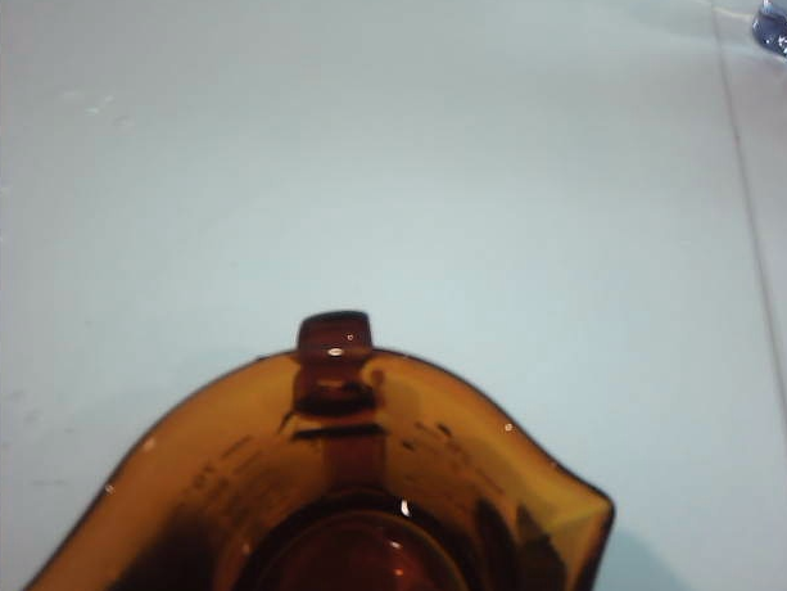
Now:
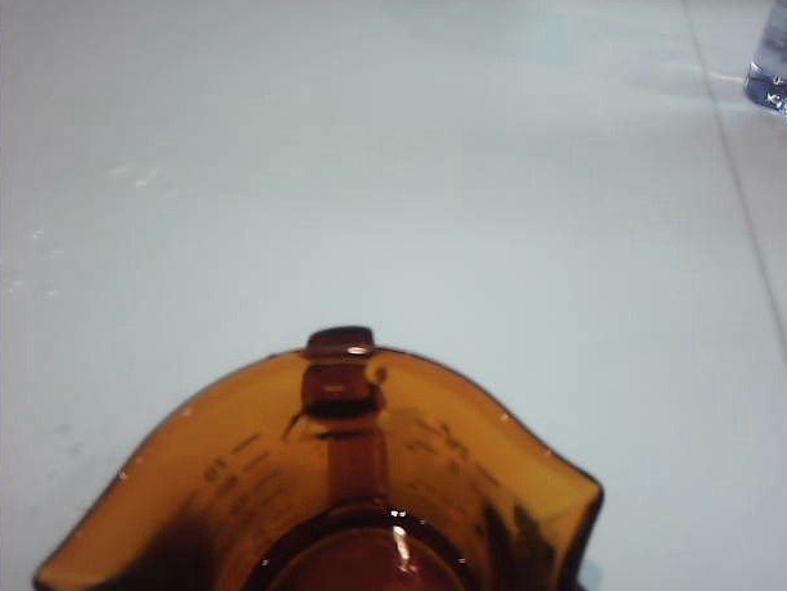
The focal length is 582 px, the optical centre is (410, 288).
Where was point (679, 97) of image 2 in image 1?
[684, 35]
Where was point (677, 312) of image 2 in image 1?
[665, 284]
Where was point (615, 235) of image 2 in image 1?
[607, 195]
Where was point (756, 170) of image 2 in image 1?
[758, 125]
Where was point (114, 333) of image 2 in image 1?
[69, 288]
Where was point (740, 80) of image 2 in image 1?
[749, 18]
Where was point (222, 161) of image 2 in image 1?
[185, 87]
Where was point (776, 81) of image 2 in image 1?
out of view
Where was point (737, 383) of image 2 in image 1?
[720, 363]
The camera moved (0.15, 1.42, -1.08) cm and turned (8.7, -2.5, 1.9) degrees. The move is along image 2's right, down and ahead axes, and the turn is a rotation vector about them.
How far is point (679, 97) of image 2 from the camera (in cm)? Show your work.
Same point in image 1: (684, 35)
Lens distortion: small
Corrected for the turn = (684, 35) rotated by (-8.7, 2.5, -1.9) degrees = (693, 121)
Parallax in y = 121 − 97 = 24 px
Pixels from centre = 121 − 288 = -167 px
Depth = (focal length × move down − pixels from centre × move ahead) / parallax = (582 × 1.42 − (-167) × (-1.08)) / 24 = (826.44 − 180.36) / 24 = 646.08 / 24 = 26.9 cm
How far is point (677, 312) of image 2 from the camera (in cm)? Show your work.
Same point in image 1: (665, 284)
Lens distortion: small
Corrected for the turn = (665, 284) rotated by (-8.7, 2.5, -1.9) degrees = (700, 365)
Parallax in y = 365 − 312 = 53 px
Pixels from centre = 365 − 288 = 77 px
Depth = (focal length × move down − pixels from centre × move ahead) / parallax = (582 × 1.42 − 77 × (-1.08)) / 53 = (826.44 − (-83.16)) / 53 = 909.6 / 53 = 17.2 cm
